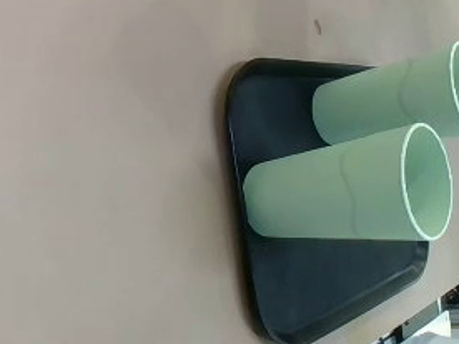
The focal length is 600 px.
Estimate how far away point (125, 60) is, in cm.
43.2
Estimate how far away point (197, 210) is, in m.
0.472
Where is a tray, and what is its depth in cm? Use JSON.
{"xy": [310, 285], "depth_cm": 56.9}
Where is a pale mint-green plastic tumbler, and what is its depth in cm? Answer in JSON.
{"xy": [380, 185], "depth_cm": 40.9}
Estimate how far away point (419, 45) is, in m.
0.831
